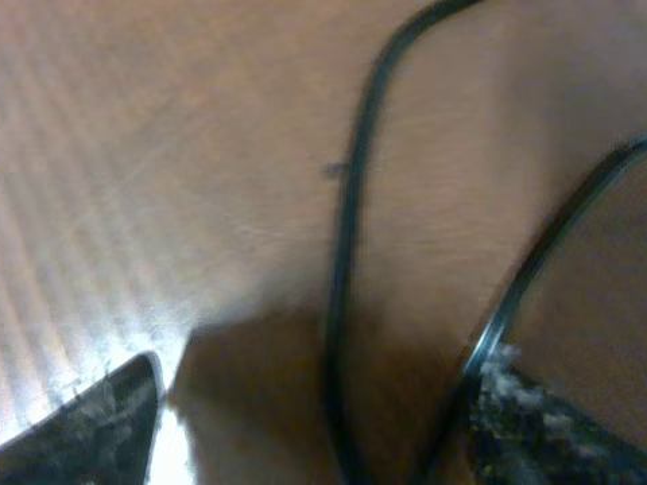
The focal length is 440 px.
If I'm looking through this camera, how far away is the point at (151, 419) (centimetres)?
9.9 cm from the camera.
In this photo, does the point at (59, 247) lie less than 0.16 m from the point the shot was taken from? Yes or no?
yes
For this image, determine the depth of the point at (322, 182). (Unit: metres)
The point at (322, 182) sits about 0.108 m away.
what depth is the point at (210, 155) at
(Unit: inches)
Depth: 4.4 in.
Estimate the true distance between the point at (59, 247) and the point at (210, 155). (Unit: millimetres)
Somewhere around 46 mm.
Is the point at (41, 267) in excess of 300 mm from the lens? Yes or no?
no
